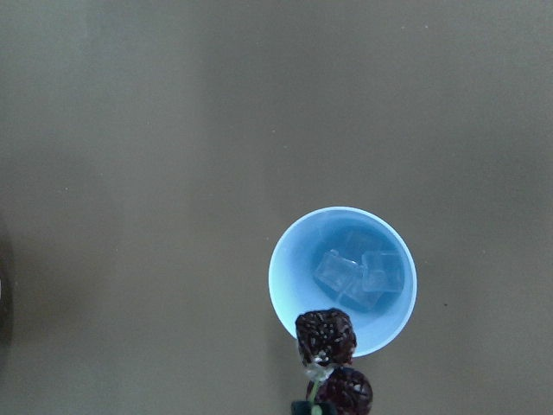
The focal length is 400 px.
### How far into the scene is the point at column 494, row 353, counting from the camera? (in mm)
252 mm or so.

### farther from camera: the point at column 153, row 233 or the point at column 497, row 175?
The point at column 153, row 233 lies farther out.

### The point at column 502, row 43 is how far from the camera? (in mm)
Estimated at 260 mm.

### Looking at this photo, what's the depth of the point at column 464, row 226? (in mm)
The camera is 262 mm from the point at column 464, row 226.

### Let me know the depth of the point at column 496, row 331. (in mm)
Maybe 252 mm.

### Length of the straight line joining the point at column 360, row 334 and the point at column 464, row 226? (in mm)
Close to 101 mm.

